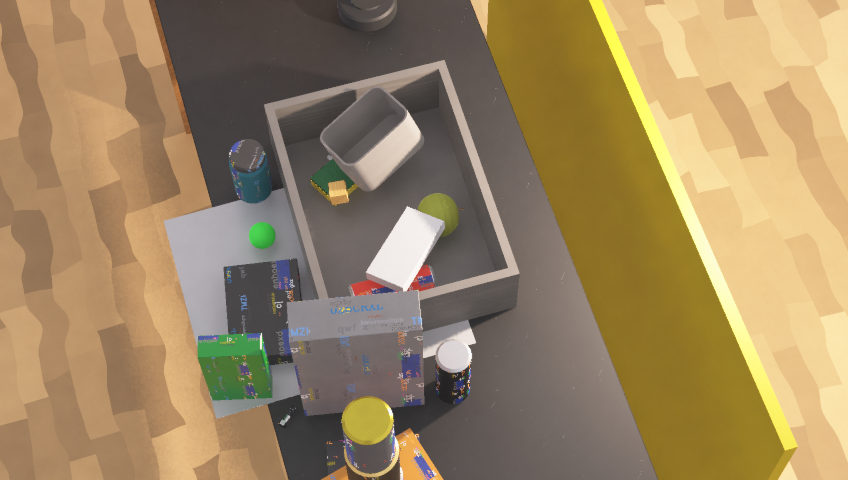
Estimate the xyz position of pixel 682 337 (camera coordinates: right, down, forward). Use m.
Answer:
(0.430, 0.162, 2.606)

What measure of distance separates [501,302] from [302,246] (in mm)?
322

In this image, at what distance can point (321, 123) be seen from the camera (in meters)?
2.57

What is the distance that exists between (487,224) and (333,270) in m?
0.26

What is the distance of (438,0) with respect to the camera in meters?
2.73

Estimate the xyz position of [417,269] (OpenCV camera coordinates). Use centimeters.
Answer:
(-1.0, 4.5, 241.0)

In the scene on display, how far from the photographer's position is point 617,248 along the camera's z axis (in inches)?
113.01

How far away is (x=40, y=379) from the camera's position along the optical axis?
3185 millimetres

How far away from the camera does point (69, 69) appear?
138.86 inches

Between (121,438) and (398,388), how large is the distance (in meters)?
1.00

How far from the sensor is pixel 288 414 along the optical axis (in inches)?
93.45

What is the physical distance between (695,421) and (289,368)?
725 mm

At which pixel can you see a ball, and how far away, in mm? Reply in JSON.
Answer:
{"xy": [262, 235], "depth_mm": 2477}

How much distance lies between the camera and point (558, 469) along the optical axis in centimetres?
234.0

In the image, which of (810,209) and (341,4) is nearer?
(341,4)

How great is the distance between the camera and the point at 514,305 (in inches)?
96.61

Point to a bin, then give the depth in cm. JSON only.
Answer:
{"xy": [372, 138], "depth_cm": 254.4}

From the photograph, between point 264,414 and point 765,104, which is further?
point 765,104

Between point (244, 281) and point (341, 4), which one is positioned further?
point (341, 4)
